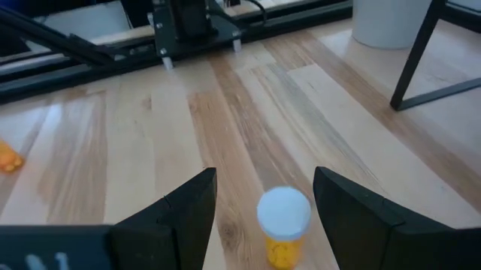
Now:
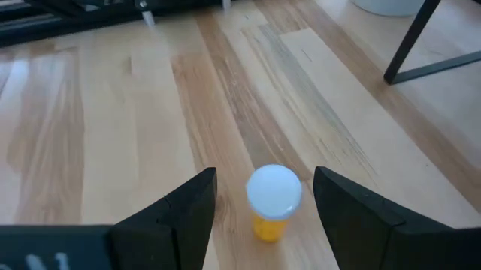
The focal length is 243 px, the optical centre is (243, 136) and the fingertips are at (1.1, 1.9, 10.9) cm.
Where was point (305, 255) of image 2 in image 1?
out of view
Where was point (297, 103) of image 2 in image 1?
[306, 132]
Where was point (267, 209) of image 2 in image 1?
[277, 228]
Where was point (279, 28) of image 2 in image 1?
[287, 66]
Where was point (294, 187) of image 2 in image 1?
[303, 206]
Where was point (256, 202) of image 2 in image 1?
[266, 222]
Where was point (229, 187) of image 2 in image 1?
[242, 214]
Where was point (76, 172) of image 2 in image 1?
[98, 202]
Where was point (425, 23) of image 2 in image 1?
[423, 48]
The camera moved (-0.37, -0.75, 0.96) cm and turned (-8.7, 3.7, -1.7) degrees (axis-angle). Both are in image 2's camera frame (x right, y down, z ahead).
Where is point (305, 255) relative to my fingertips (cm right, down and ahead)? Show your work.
Match in image 1: out of view, so can't triangulate
Depth by eye ≈ 15.2 cm
Right of the camera = (x - centre x) · depth / focal length = (305 - 243) · 15.2 / 243 = 3.9 cm
Down from the camera = (y - centre y) · depth / focal length = (255 - 136) · 15.2 / 243 = 7.4 cm
From the fingertips = (right, down, depth) - fingertips = (3.9, 7.4, 15.2) - (1.1, 1.9, 10.9) = (2.8, 5.5, 4.3) cm
Between the fingers? no
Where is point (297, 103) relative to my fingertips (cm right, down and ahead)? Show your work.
Match in image 1: (306, 132)
Lens distortion: small
Without the rotation = (306, 132) rotated by (8.7, -3.7, 1.7) degrees = (291, 97)
Parallax in x = 291 - 297 = -6 px, too small to triangulate
Depth by eye ≈ 22.7 cm
Right of the camera = (x - centre x) · depth / focal length = (297 - 243) · 22.7 / 243 = 5.0 cm
Down from the camera = (y - centre y) · depth / focal length = (103 - 136) · 22.7 / 243 = -3.1 cm
From the fingertips = (right, down, depth) - fingertips = (5.0, -3.1, 22.7) - (1.1, 1.9, 10.9) = (3.9, -5.0, 11.8) cm
Between the fingers? no
